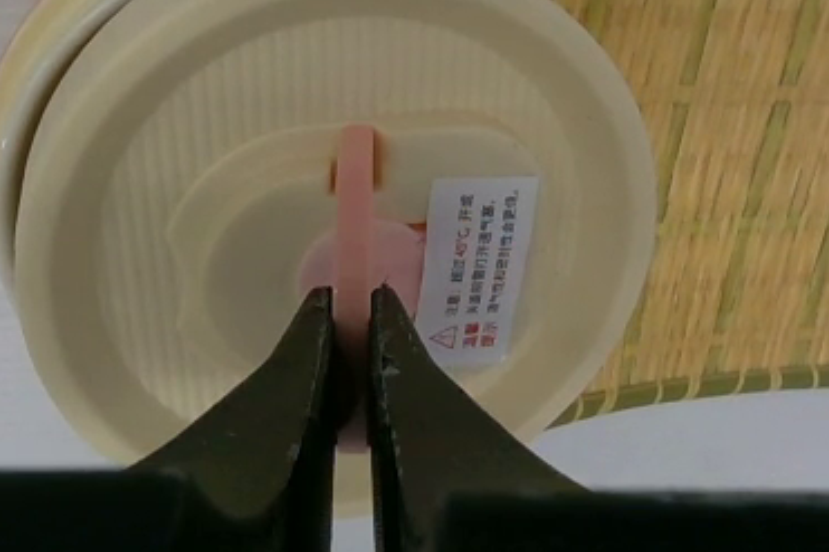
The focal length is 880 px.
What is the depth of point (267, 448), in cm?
8.5
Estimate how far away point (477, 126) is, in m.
0.146
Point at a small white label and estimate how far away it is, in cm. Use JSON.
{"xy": [479, 215], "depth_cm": 15.2}
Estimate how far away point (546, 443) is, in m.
0.295
